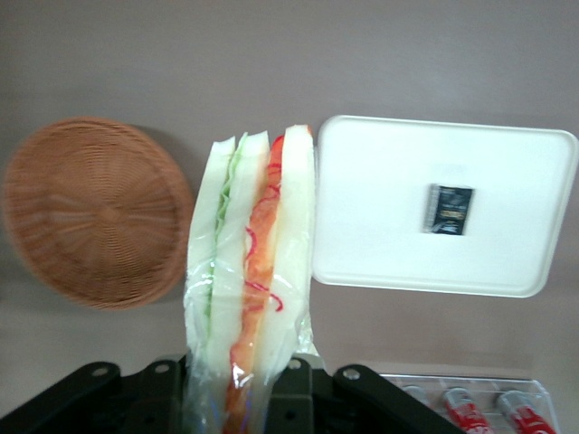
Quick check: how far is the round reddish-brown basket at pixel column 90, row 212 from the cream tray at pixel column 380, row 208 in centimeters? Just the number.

45.9

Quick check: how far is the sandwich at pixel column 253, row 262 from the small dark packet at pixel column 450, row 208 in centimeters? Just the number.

47.9

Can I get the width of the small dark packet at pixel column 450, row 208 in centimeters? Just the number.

6.4

